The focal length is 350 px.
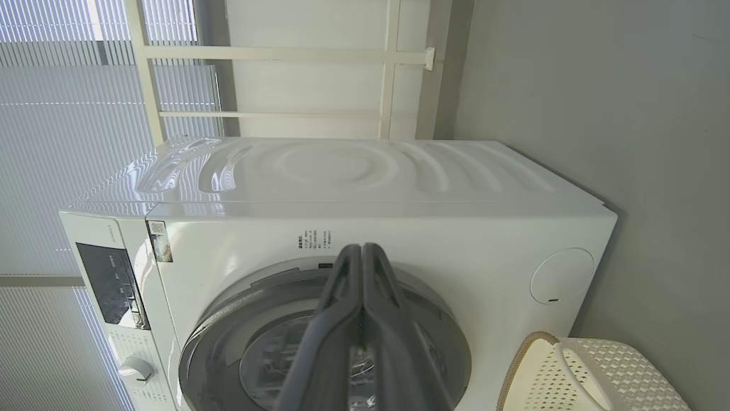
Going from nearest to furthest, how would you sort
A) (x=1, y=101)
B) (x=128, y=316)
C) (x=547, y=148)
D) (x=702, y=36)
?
(x=702, y=36) < (x=128, y=316) < (x=547, y=148) < (x=1, y=101)

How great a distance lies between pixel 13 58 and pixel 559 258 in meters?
1.58

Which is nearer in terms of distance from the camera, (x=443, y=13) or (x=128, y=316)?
(x=128, y=316)

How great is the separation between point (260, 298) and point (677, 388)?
545 mm

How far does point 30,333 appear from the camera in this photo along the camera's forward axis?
1457 mm

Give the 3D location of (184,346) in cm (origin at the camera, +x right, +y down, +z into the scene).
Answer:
(-25.9, 20.3, 49.3)

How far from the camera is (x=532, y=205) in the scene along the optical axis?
1.692 feet

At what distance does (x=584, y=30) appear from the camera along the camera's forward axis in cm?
60.4

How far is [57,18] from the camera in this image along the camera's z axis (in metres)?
0.98

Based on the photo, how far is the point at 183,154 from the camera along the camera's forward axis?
59.5cm

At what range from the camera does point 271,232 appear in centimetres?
45.5

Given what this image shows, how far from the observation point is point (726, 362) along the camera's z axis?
39.4cm

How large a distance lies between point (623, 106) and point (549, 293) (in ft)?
1.00

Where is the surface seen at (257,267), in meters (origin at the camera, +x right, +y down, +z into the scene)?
(-0.150, 0.087, 0.482)

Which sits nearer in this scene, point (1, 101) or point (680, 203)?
point (680, 203)

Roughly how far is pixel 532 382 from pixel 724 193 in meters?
0.41

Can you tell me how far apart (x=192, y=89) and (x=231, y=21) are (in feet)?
0.81

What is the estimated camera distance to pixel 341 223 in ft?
1.51

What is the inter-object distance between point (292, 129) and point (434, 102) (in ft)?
1.60

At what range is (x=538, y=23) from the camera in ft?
2.41

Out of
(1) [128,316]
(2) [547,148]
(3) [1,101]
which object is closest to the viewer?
(1) [128,316]

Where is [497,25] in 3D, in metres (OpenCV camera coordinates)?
(0.342, -0.464, 0.902)
